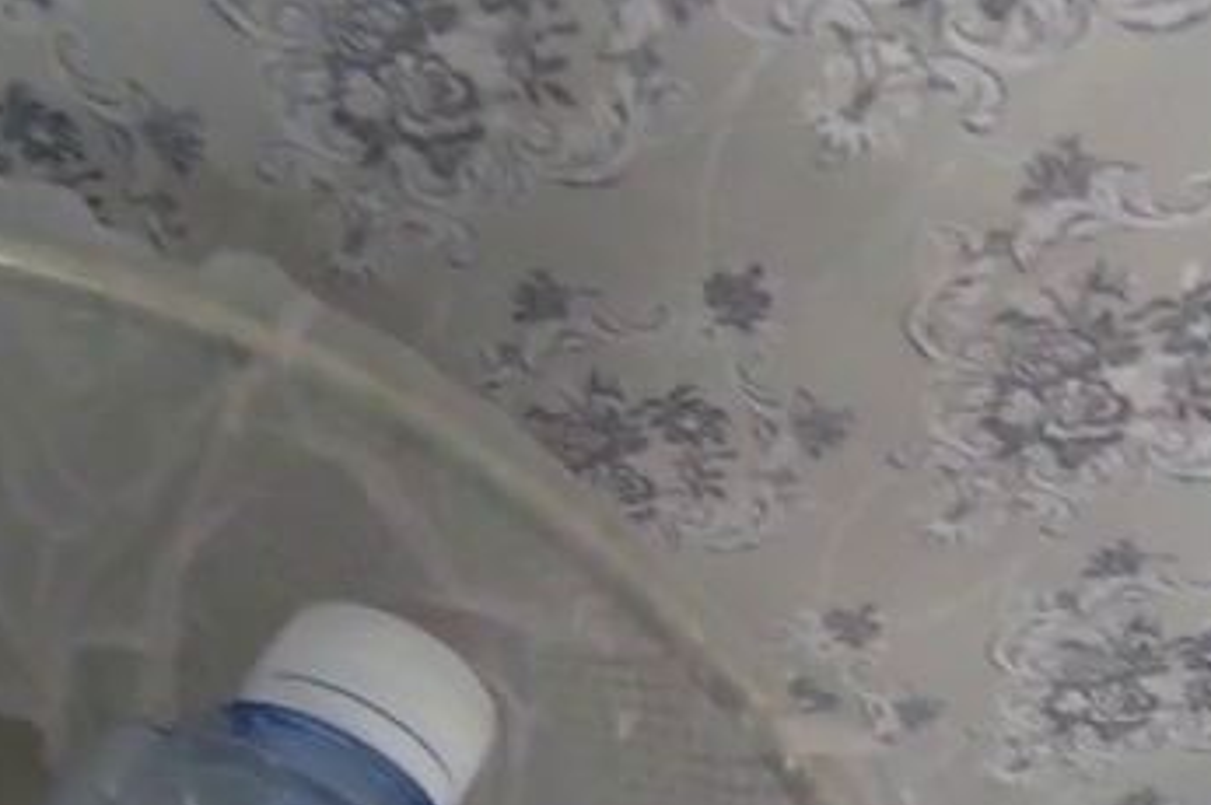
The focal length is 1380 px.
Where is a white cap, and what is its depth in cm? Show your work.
Pixel: (372, 677)
Opposite edges: (280, 634), (484, 757)
Apparent size = √((484 - 280)² + (757 - 634)²) = 238 px
True size ≈ 3.1 cm
Distance from the camera = focal length × true size / apparent size = 1380 × 3.1 / 238 = 18.0 cm
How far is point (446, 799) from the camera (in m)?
0.179
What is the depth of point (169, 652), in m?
0.197
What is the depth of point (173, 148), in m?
0.217
